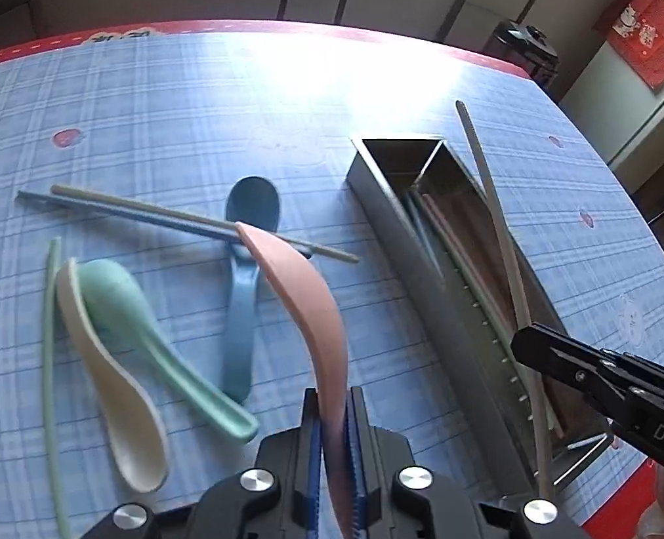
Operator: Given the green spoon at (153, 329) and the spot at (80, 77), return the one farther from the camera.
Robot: The spot at (80, 77).
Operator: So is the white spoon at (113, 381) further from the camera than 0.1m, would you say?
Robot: Yes.
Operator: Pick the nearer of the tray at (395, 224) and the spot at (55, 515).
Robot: The spot at (55, 515).
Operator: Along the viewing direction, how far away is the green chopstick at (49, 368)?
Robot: 0.183m.
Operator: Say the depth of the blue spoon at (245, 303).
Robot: 0.223m.
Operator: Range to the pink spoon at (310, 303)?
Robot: 0.098m.
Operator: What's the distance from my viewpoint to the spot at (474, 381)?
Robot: 0.228m.
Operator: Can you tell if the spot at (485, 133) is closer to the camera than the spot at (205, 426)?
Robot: No.
